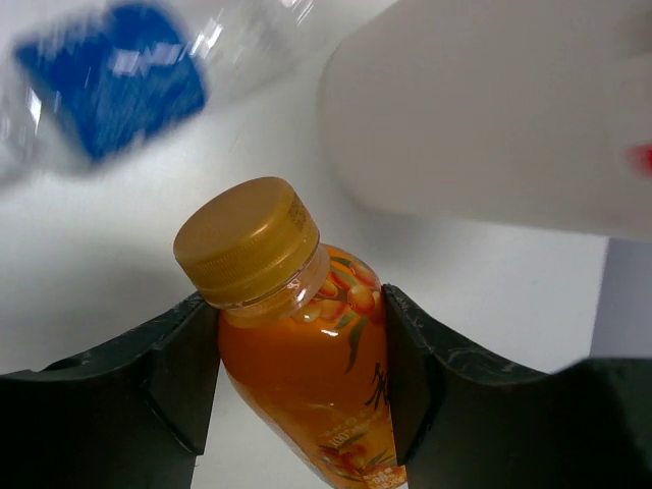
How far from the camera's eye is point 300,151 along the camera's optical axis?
0.300m

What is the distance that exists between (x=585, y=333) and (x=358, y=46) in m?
0.563

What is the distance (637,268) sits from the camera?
2.038 feet

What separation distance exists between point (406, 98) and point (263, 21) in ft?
0.401

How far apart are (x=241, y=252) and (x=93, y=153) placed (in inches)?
5.16

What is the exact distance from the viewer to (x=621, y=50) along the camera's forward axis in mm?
132

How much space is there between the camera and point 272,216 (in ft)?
0.334

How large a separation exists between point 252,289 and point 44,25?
0.209 metres

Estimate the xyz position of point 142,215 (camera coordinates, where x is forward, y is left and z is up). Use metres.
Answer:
(0.245, 0.108, 0.020)

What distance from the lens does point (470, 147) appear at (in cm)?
19.7

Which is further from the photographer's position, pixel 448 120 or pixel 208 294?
pixel 448 120

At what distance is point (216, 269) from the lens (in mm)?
101

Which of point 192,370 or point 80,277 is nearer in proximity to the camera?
point 192,370

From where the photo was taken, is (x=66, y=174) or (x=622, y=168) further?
(x=66, y=174)

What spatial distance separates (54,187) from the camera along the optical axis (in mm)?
218

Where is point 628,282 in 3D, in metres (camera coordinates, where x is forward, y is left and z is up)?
(0.628, -0.492, -0.054)

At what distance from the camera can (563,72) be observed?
0.490 ft

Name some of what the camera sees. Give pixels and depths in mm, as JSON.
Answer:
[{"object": "blue-labelled bottle", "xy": [112, 76], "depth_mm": 177}]
